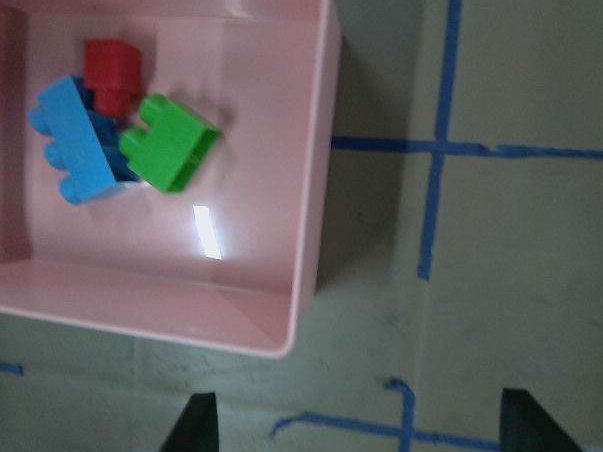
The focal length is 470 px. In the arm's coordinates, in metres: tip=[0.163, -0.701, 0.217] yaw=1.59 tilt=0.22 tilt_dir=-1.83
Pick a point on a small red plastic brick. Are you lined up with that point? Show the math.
Small red plastic brick: pixel (112, 61)
Going straight down, the gripper lands at: (394, 290)
Offset right in the picture ≈ -0.211 m
Offset up in the picture ≈ 0.184 m
Picture right, in the arm's axes = (cos(yaw), sin(yaw)) = (cos(1.59), sin(1.59)) = (-0.019, 1.000)
Picture up, in the arm's axes = (-sin(yaw), cos(yaw)) = (-1.000, -0.019)
Move = offset right × picture right + offset up × picture up = -0.211 × (-0.019, 1.000) + 0.184 × (-1.000, -0.019) = (-0.180, -0.214) m
Target = tip + move = (0.163, -0.701) + (-0.180, -0.214) = (-0.017, -0.915) m
Distance to move = √((-0.180)² + (-0.214)²) = 0.280 m
Lined up (within 0.02 m)? 0.280 ≥ 0.02, so no
